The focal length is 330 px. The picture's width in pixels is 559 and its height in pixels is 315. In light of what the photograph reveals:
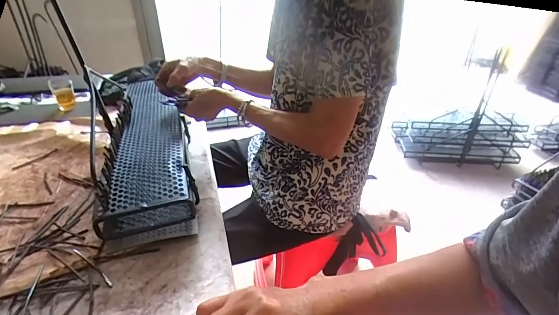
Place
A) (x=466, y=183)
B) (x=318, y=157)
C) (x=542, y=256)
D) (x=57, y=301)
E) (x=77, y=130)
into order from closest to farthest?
(x=542, y=256) → (x=57, y=301) → (x=318, y=157) → (x=77, y=130) → (x=466, y=183)

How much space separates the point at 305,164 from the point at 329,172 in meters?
0.050

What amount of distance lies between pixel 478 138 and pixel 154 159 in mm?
1973

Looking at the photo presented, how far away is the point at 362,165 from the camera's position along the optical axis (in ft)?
2.288

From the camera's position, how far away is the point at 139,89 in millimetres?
947

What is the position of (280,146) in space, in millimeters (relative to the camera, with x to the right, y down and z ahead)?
(2, -23, 702)

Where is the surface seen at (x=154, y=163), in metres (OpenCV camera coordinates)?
(-0.228, 0.010, 0.598)

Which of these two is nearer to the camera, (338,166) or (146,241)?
(146,241)

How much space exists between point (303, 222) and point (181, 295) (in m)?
0.298

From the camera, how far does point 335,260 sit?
817 millimetres

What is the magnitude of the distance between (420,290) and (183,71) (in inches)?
26.16

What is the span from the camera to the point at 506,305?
31.3cm

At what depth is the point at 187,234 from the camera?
21.91 inches

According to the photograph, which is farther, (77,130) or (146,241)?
(77,130)

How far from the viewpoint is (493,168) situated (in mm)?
1961

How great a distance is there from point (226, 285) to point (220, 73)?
0.538 metres

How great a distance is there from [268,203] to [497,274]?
1.523 feet

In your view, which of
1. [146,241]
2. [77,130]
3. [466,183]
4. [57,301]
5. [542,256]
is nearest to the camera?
[542,256]

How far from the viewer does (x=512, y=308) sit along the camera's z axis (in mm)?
311

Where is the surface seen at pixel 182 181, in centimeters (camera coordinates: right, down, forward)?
(-16.3, 4.0, 55.4)

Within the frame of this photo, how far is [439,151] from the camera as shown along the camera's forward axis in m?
1.962

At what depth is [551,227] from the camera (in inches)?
10.62

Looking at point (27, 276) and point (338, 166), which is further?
point (338, 166)
